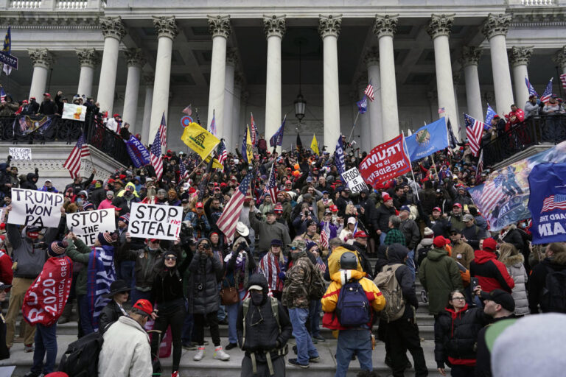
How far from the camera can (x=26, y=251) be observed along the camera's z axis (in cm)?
683

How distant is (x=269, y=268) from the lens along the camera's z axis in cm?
716

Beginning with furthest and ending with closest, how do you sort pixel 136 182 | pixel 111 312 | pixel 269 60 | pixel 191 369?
pixel 269 60, pixel 136 182, pixel 191 369, pixel 111 312

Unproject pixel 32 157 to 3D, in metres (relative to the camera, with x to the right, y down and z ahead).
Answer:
(-9.76, -1.19, 14.92)

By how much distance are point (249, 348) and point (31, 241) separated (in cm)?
492

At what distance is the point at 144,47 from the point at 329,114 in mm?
14425

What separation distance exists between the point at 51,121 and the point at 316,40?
18.7 meters

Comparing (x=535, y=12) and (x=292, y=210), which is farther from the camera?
(x=535, y=12)

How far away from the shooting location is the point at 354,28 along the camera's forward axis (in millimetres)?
25797

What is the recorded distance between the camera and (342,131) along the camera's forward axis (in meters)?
32.2

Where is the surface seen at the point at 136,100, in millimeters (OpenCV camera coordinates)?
(-9742, -5865, 25484)

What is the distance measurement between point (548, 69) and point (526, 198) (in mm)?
29845

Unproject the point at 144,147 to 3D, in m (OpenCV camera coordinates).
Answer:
(-6.36, -1.88, 17.62)

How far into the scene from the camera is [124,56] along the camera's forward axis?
91.2 feet

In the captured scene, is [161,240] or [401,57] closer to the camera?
[161,240]

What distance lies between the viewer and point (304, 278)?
616 cm

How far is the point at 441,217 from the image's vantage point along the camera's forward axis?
381 inches

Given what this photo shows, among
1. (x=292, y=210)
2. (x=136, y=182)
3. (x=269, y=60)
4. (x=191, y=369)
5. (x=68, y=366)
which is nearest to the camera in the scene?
(x=68, y=366)

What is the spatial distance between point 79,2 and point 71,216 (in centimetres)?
2694

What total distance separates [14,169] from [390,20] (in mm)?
20361

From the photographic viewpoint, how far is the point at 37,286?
590 cm

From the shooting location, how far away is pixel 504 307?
397 centimetres

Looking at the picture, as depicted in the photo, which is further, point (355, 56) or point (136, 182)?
point (355, 56)
